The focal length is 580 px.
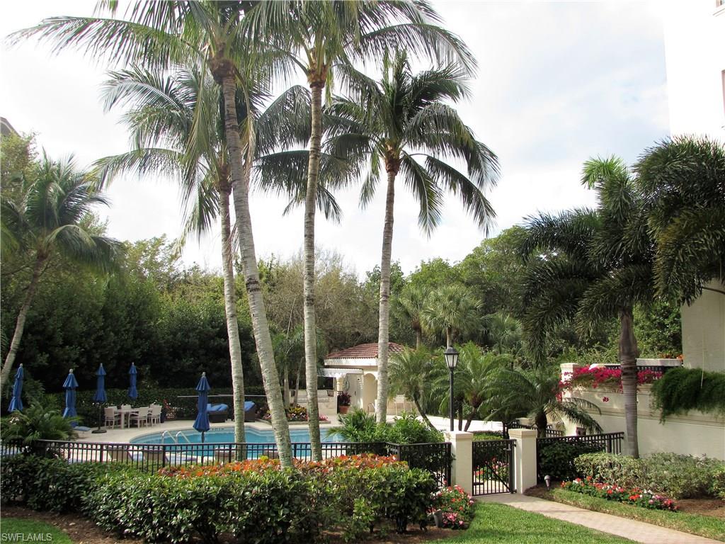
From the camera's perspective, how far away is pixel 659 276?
1114cm

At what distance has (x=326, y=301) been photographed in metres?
34.9

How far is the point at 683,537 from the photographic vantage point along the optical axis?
938 centimetres

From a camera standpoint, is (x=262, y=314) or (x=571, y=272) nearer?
(x=262, y=314)

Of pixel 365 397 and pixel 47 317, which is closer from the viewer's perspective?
pixel 47 317

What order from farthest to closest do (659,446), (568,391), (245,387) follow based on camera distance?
(245,387) → (568,391) → (659,446)

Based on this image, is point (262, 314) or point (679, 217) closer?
point (262, 314)

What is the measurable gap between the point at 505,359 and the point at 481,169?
6650mm

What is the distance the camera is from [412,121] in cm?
1383

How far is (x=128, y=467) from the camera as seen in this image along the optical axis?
33.5 feet

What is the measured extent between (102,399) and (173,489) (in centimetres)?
1548

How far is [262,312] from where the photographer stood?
384 inches

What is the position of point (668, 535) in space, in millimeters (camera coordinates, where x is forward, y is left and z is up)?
(9500, -4968, -4277)

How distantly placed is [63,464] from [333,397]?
21110mm

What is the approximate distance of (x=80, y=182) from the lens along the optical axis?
725 inches

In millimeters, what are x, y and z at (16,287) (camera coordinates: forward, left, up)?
(21672, 12829, -565)

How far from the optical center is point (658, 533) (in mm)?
9633

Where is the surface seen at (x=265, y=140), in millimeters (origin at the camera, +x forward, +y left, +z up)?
(14133, 2355, 3177)

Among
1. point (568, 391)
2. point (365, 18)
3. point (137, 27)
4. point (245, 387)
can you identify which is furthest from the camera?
point (245, 387)

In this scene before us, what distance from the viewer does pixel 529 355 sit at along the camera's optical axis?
47.9 feet

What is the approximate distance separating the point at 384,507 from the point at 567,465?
20.9ft

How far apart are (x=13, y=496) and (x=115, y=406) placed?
14013 mm

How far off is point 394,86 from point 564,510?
1024cm
